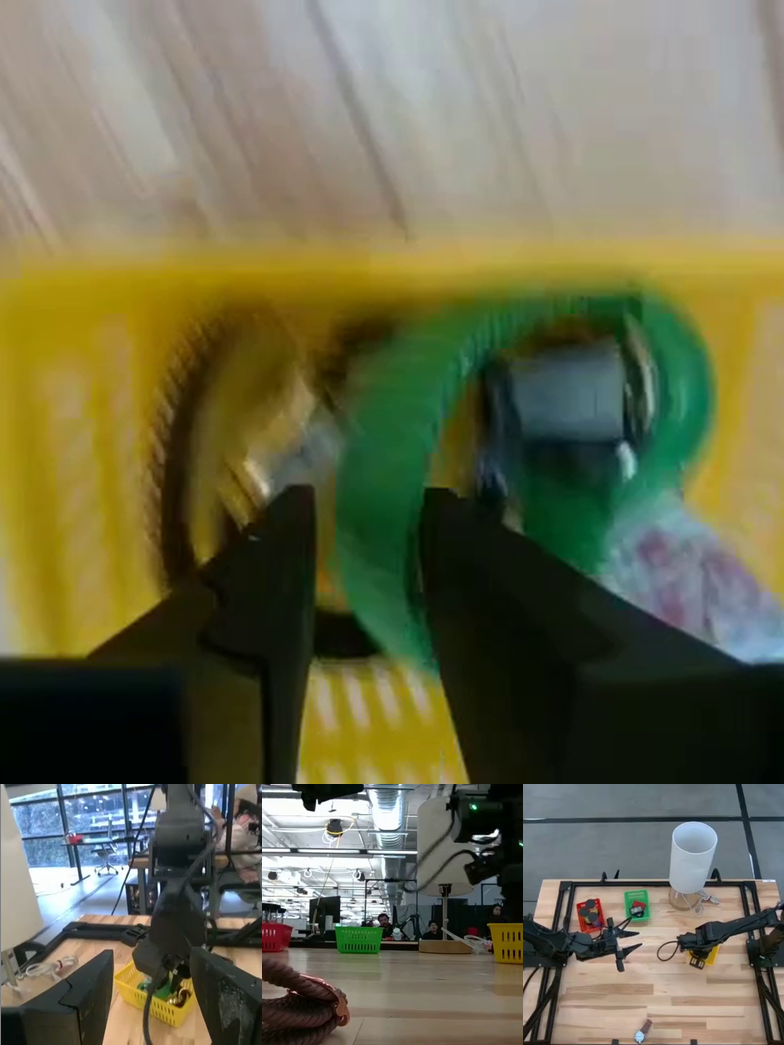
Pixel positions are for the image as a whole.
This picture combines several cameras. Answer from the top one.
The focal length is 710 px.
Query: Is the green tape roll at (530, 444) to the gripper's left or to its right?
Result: Right
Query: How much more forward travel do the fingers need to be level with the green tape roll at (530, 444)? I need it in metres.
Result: Roughly 0.017 m
